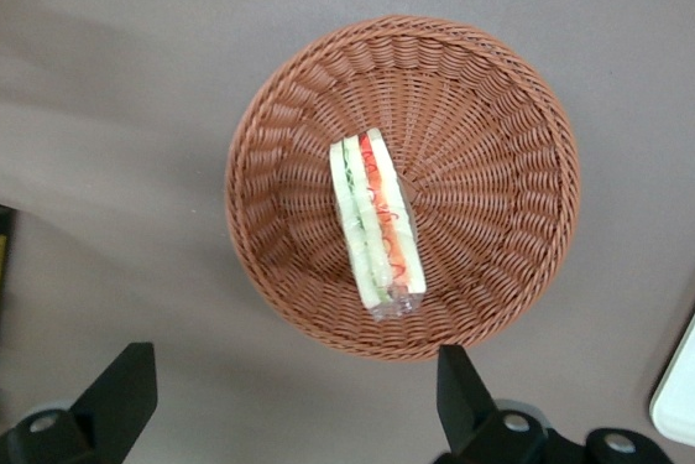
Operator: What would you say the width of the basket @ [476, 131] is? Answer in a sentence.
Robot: The real width of the basket @ [476, 131] is roughly 28.8 cm.
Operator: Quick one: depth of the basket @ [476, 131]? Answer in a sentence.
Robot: The basket @ [476, 131] appears at a camera distance of 42.2 cm.
